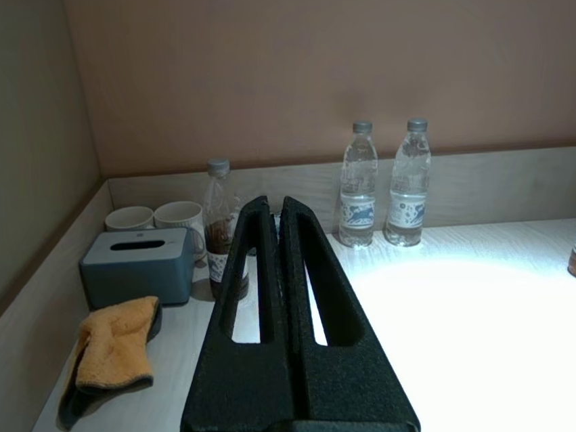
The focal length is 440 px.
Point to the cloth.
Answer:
(116, 352)

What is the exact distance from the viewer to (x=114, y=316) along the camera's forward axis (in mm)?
566

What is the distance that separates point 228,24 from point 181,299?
45.6cm

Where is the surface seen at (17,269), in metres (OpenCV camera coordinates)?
(-0.333, 0.065, 0.506)

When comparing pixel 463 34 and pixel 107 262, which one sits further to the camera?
pixel 463 34

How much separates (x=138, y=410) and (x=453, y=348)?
0.420 meters

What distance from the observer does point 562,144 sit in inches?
35.56

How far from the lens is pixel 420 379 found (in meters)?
0.565

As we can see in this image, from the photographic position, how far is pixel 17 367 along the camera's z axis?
0.465m

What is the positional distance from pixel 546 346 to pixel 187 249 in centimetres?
53.2

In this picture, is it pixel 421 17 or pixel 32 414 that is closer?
pixel 32 414

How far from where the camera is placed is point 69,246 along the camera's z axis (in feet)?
2.035

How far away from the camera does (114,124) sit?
772 millimetres

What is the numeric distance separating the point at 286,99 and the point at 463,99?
32.1 centimetres

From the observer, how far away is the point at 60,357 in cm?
57.3

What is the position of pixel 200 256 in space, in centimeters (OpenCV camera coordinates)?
(-16.3, 7.6, 80.2)

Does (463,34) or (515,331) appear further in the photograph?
(463,34)

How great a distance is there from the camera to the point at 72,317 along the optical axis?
0.618 meters
